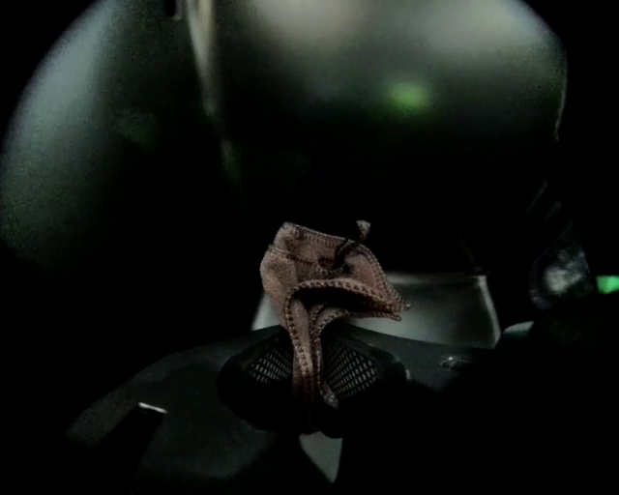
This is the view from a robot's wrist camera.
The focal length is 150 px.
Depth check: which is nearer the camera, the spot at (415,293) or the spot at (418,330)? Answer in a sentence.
For the spot at (415,293) versus the spot at (418,330), closer to the camera is the spot at (418,330).
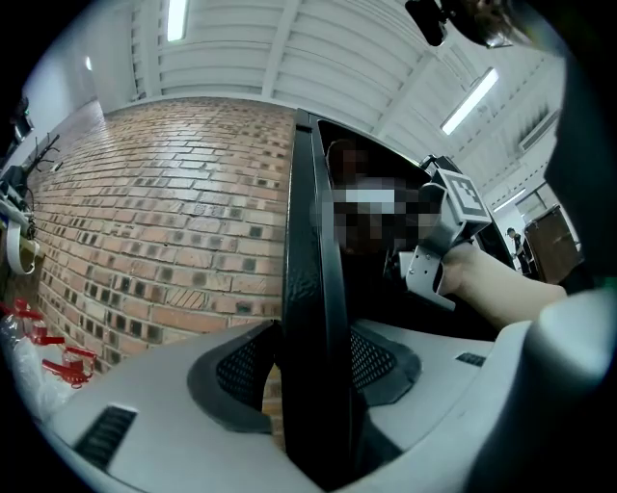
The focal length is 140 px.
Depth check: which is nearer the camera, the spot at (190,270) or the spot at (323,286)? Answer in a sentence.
For the spot at (190,270) versus the spot at (323,286), closer to the camera is the spot at (323,286).
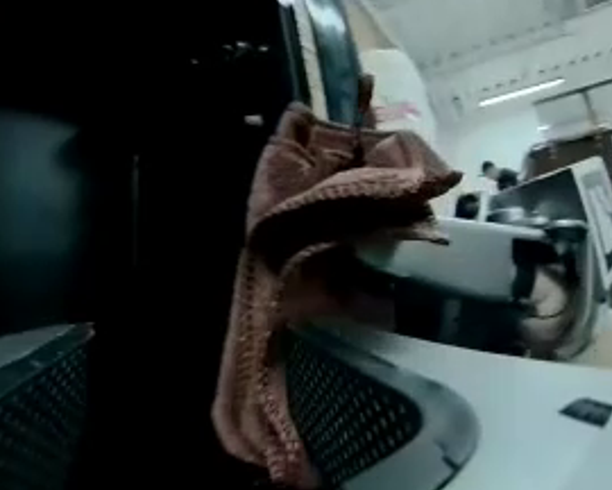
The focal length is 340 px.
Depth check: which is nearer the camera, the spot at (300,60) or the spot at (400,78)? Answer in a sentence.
For the spot at (300,60) versus the spot at (400,78), closer to the camera is the spot at (300,60).
